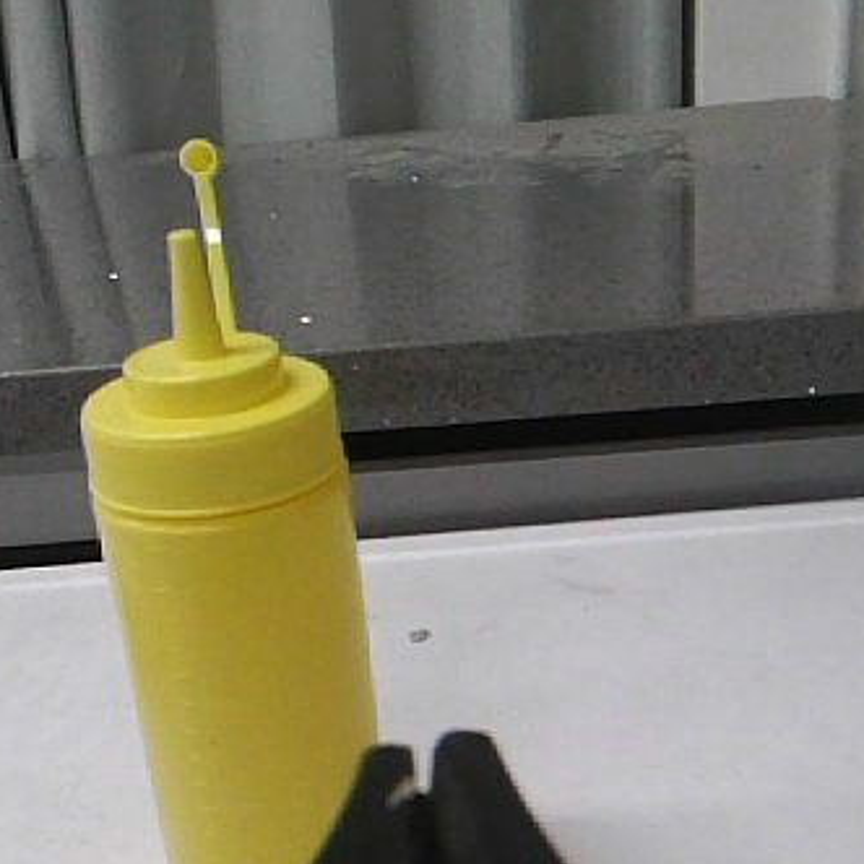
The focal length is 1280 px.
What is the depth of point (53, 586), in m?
0.577
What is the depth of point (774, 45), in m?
1.086
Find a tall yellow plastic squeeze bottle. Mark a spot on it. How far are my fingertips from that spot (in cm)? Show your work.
Where the fingertips would meet: at (459, 837), depth ~ 11.7 cm
Tall yellow plastic squeeze bottle: at (217, 469), depth ~ 28.8 cm
Ahead = object depth - fingertip depth = 28.8 - 11.7 = 17.1 cm
Right of the fingertips ~ -5.0 cm
Down from the fingertips ~ -3.5 cm
Distance = sqrt(ahead**2 + right**2 + down**2) = sqrt(17.1**2 + (-5.0)**2 + (-3.5)**2) = 18.2 cm
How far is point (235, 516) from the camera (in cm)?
29.2
